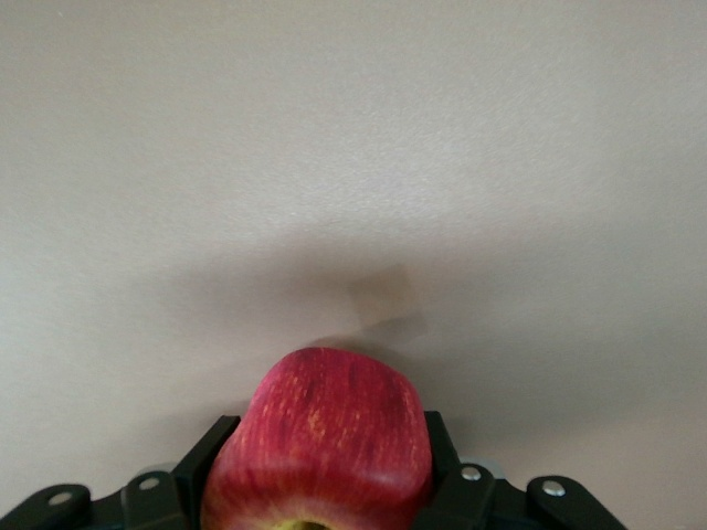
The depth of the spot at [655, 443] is 16 cm.
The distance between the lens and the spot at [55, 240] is 16 cm.
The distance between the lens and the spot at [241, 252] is 15 cm.
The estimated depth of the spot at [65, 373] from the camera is 16 cm.
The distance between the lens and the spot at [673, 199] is 15 cm.
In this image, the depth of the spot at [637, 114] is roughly 15 cm.
